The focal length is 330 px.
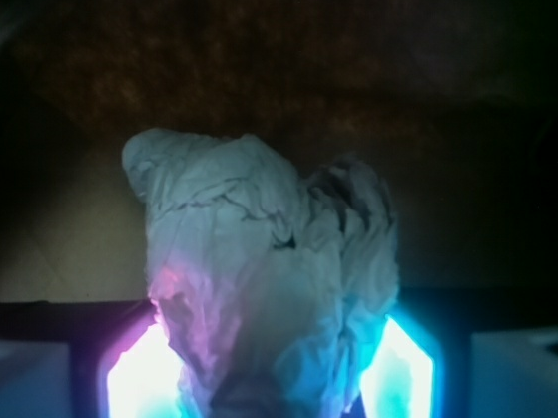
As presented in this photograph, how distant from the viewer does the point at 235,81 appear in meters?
0.071

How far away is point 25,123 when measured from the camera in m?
0.076

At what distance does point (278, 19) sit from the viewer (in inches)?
2.37

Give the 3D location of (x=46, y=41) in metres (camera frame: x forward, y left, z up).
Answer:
(0.062, 0.048, 0.035)

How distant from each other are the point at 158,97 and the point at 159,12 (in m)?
0.019

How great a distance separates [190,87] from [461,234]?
7.4 centimetres

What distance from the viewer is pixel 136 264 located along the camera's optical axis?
7.7cm

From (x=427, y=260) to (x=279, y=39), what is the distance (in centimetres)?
6.0

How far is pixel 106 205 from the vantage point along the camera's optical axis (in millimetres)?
81

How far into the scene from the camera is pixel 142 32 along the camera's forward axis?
0.062 metres

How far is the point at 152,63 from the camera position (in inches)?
2.64

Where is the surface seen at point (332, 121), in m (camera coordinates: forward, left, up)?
(0.080, -0.013, 0.021)

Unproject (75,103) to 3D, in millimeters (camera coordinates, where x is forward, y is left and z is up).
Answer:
(73, 49, 25)

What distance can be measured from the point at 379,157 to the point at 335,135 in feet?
0.044

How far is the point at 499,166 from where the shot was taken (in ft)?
0.287

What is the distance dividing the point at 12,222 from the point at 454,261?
0.112 metres

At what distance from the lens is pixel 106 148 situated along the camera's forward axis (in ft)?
0.272
